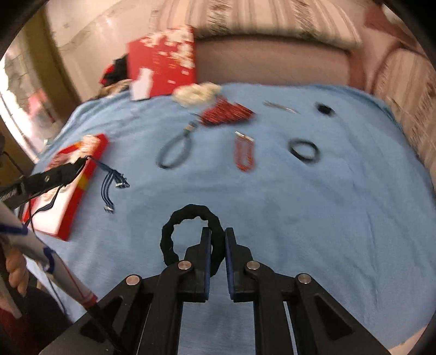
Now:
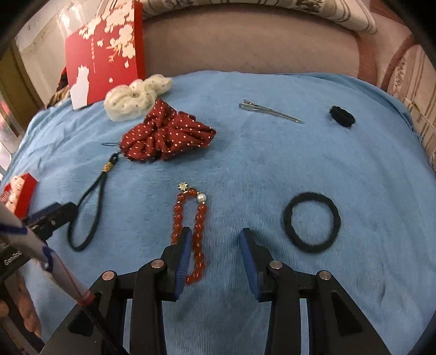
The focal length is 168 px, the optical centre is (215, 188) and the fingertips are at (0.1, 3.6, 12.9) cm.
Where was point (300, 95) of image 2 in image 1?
[302, 98]
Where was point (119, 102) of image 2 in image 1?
[187, 95]
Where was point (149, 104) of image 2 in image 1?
[209, 99]
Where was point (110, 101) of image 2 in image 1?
[181, 94]
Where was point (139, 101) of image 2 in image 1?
[202, 97]
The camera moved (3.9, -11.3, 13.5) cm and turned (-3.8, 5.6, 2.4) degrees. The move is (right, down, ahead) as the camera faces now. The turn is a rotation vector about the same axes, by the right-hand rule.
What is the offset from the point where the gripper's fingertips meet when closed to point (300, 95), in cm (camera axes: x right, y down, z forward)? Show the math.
Match in image 1: (302, 98)
Lens distortion: too large to triangulate
Depth by eye ≈ 22.1 cm
Right of the camera ≈ 14.2 cm
Down from the camera ≈ -15.5 cm
Offset = (right, down, depth) − fingertips = (14.2, -15.5, 22.1) − (0.1, 3.6, 12.9) = (14.1, -19.1, 9.2) cm
Would the fingertips close on that exact spot? no
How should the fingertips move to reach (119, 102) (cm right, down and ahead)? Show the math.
Match in image 1: (187, 95)
Lens distortion: too large to triangulate
Depth by eye ≈ 21.0 cm
Right of the camera ≈ -15.3 cm
Down from the camera ≈ -13.8 cm
Offset = (right, down, depth) − fingertips = (-15.3, -13.8, 21.0) − (0.1, 3.6, 12.9) = (-15.4, -17.4, 8.1) cm
Would the fingertips close on that exact spot? no
